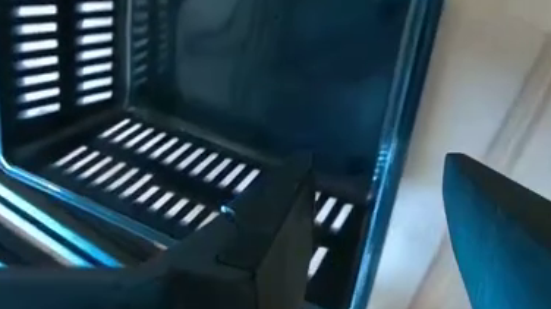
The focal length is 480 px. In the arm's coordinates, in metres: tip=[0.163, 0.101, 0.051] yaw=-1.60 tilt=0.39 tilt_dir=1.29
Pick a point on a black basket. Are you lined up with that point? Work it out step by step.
Black basket: at (210, 35)
Spot straight below the gripper: (444, 102)
Error right in the picture ~ -0.098 m
Error up in the picture ~ 0.021 m
Picture right, in the arm's axes = (cos(yaw), sin(yaw)) = (cos(-1.60), sin(-1.60)) = (-0.029, -1.000)
Picture up, in the arm's axes = (-sin(yaw), cos(yaw)) = (1.000, -0.029)
Move = error right * picture right + error up * picture up = -0.098 * (-0.029, -1.000) + 0.021 * (1.000, -0.029) = (0.024, 0.097) m
New position = tip + move = (0.163, 0.101) + (0.024, 0.097) = (0.187, 0.198) m
Length of the move = sqrt(0.024**2 + 0.097**2) = 0.100 m
Lined up (within 0.02 m)? 0.100 >= 0.02, so no
